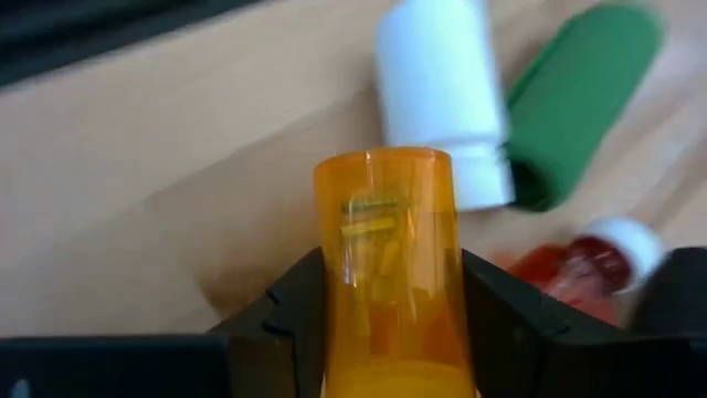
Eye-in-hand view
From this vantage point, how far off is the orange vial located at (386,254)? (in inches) Approx. 3.1 inches
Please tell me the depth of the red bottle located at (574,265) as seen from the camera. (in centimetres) Approx. 14.5 centimetres
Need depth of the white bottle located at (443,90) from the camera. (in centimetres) Approx. 12.1 centimetres
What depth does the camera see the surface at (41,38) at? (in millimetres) Approx. 115 millimetres
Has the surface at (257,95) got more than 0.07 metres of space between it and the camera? Yep
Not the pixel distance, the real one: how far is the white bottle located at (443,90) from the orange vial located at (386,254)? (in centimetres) Approx. 6.9 centimetres
